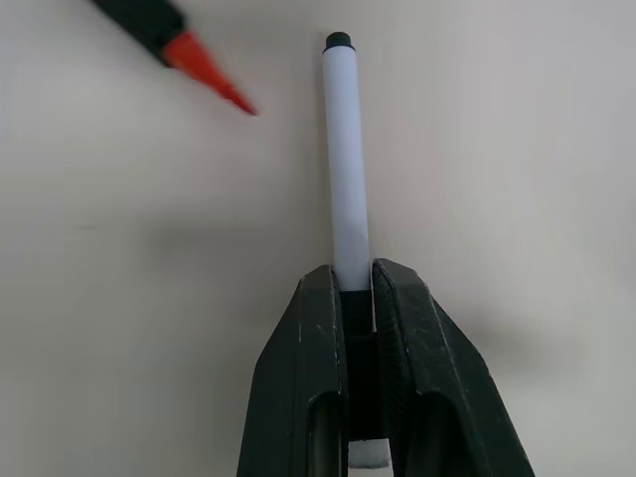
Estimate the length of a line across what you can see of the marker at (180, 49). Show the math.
Real size ≈ 1.1 cm
Endpoints: (166, 65), (193, 35)
Apparent size = √((193 - 166)² + (65 - 35)²) = 40 px
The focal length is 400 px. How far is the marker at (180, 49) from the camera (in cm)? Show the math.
Distance from the camera = focal length × real size / apparent size = 400 × 1.1 / 40 = 11.0 cm
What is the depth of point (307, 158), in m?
0.110
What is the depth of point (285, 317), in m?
0.073
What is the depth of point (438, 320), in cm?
6.9
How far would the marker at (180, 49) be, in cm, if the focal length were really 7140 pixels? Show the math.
Distance from the camera = focal length × real size / apparent size = 7140 × 1.1 / 40 = 196.4 cm
